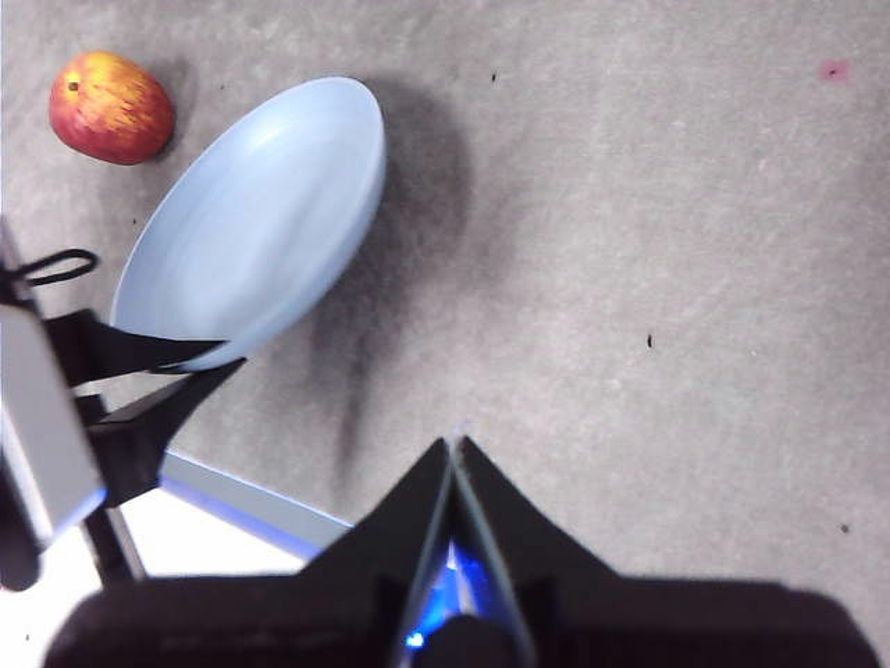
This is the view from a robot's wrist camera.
<question>If this photo were flipped left to right, which half would the part of the blue plate at column 264, row 221 appear in, right or left?
[a] right [b] left</question>
<answer>a</answer>
<question>If I flick the apple at column 113, row 114 sideways toward whichever left-or-right border of the image is farthest, does it go right or left?
[a] right [b] left</question>
<answer>a</answer>
